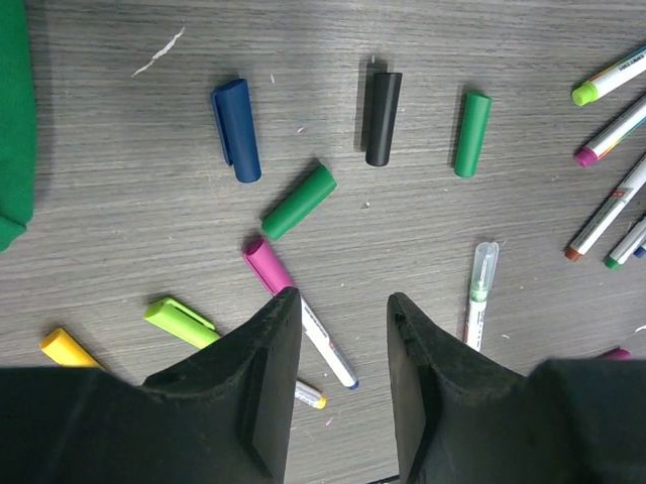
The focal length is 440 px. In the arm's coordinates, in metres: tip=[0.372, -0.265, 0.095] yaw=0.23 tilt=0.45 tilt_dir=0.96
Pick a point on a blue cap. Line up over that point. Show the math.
Blue cap: pixel (231, 101)
Where the gripper would land: (295, 209)
Offset right in the image: about -0.022 m
Offset up in the image: about 0.052 m
Image right, in the arm's axes = (cos(yaw), sin(yaw)) = (cos(0.23), sin(0.23)) = (0.974, 0.228)
Image up, in the arm's axes = (-sin(yaw), cos(yaw)) = (-0.228, 0.974)
Move = offset right * image right + offset up * image up = -0.022 * (0.974, 0.228) + 0.052 * (-0.228, 0.974) = (-0.033, 0.046) m
Goal = tip + move = (0.372, -0.265) + (-0.033, 0.046) = (0.339, -0.219) m
Distance to move = sqrt((-0.033)^2 + 0.046^2) = 0.057 m
Already lined up (within 0.02 m)? 0.057 >= 0.02, so no
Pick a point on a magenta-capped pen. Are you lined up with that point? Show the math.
Magenta-capped pen: pixel (258, 254)
Where the gripper would land: (295, 209)
Offset right in the image: about -0.018 m
Offset up in the image: about -0.021 m
Image right, in the arm's axes = (cos(yaw), sin(yaw)) = (cos(0.23), sin(0.23)) = (0.974, 0.228)
Image up, in the arm's axes = (-sin(yaw), cos(yaw)) = (-0.228, 0.974)
Move = offset right * image right + offset up * image up = -0.018 * (0.974, 0.228) + (-0.021) * (-0.228, 0.974) = (-0.013, -0.025) m
Goal = tip + move = (0.372, -0.265) + (-0.013, -0.025) = (0.359, -0.290) m
Distance to move = sqrt((-0.013)^2 + (-0.025)^2) = 0.028 m
Lined up (within 0.02 m)? 0.028 >= 0.02, so no
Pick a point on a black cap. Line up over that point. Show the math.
Black cap: pixel (386, 80)
Where the gripper would land: (295, 209)
Offset right in the image: about 0.040 m
Offset up in the image: about 0.056 m
Image right, in the arm's axes = (cos(yaw), sin(yaw)) = (cos(0.23), sin(0.23)) = (0.974, 0.228)
Image up, in the arm's axes = (-sin(yaw), cos(yaw)) = (-0.228, 0.974)
Move = offset right * image right + offset up * image up = 0.040 * (0.974, 0.228) + 0.056 * (-0.228, 0.974) = (0.026, 0.064) m
Goal = tip + move = (0.372, -0.265) + (0.026, 0.064) = (0.398, -0.201) m
Distance to move = sqrt(0.026^2 + 0.064^2) = 0.069 m
Already lined up (within 0.02 m)? 0.069 >= 0.02, so no
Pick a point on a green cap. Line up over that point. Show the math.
Green cap: pixel (478, 103)
Where the gripper would land: (295, 209)
Offset right in the image: about 0.087 m
Offset up in the image: about 0.042 m
Image right, in the arm's axes = (cos(yaw), sin(yaw)) = (cos(0.23), sin(0.23)) = (0.974, 0.228)
Image up, in the arm's axes = (-sin(yaw), cos(yaw)) = (-0.228, 0.974)
Move = offset right * image right + offset up * image up = 0.087 * (0.974, 0.228) + 0.042 * (-0.228, 0.974) = (0.075, 0.061) m
Goal = tip + move = (0.372, -0.265) + (0.075, 0.061) = (0.447, -0.204) m
Distance to move = sqrt(0.075^2 + 0.061^2) = 0.097 m
Already lined up (within 0.02 m)? 0.097 >= 0.02, so no
